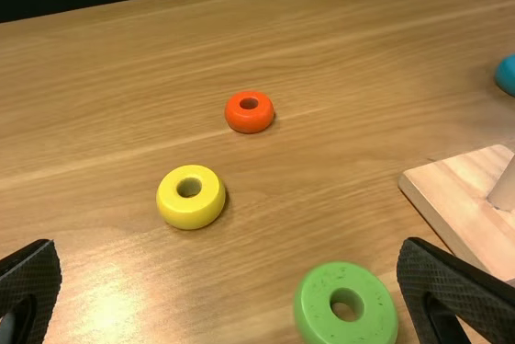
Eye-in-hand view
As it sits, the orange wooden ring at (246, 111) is two centimetres tall.
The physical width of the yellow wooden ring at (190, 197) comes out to five centimetres.
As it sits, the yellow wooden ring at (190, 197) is two centimetres tall.
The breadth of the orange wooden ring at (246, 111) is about four centimetres.
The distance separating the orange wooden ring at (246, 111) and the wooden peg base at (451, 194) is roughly sixteen centimetres.
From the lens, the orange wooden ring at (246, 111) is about thirty-one centimetres away.
